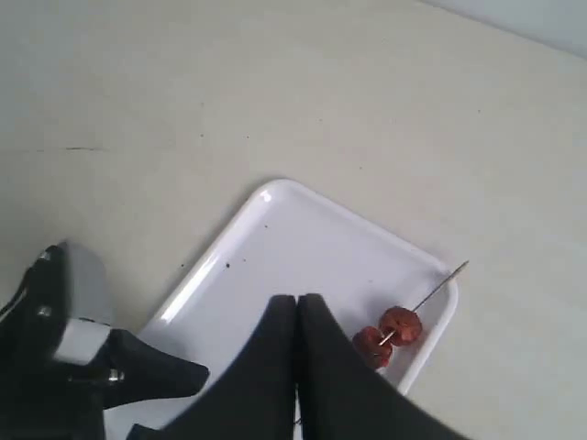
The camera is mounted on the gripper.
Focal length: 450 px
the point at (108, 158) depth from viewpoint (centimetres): 49.0
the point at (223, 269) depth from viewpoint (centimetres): 39.4
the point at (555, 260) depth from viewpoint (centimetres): 33.7
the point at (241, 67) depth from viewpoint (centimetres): 50.6
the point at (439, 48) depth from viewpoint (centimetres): 45.4
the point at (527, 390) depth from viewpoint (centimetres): 30.3
